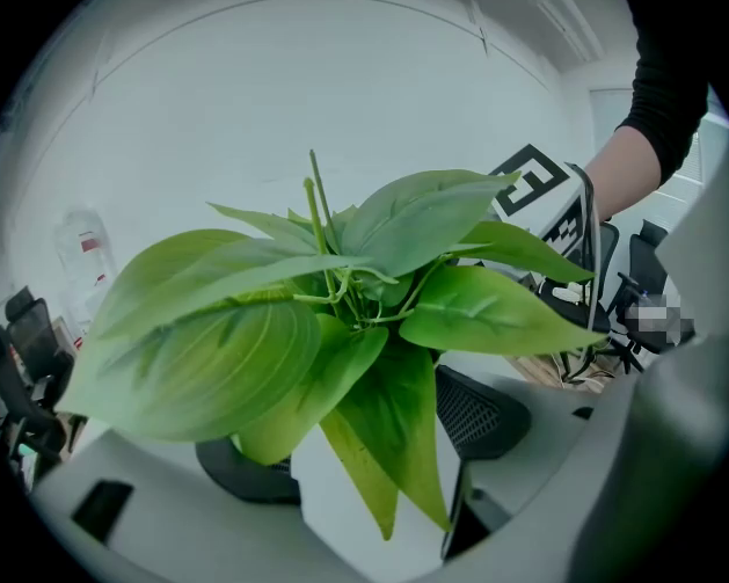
is point [463, 151] nearer to camera compared to point [237, 146]
Answer yes or no.
no
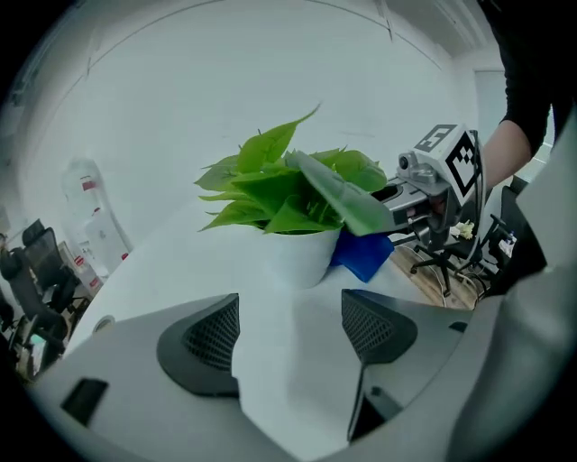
is point [346, 284] nearer to camera compared to point [350, 135]
Answer yes or no.
yes
